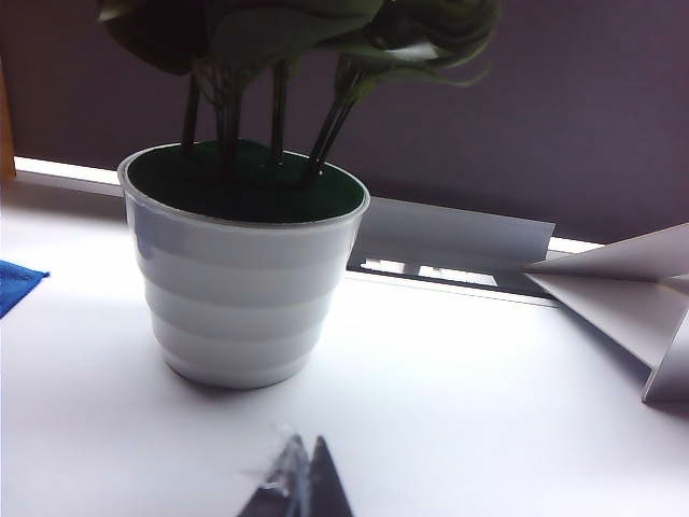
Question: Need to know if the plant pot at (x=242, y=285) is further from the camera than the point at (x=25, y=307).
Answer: No.

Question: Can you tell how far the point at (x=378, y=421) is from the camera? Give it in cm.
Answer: I'd estimate 33.1 cm.

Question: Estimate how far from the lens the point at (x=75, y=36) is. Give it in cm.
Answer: It's roughly 55.5 cm from the lens.

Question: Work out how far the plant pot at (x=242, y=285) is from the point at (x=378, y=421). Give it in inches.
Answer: That's roughly 5.2 in.

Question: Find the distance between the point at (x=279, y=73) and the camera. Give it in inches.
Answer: 12.9 in or so.

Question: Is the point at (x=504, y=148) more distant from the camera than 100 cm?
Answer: No.

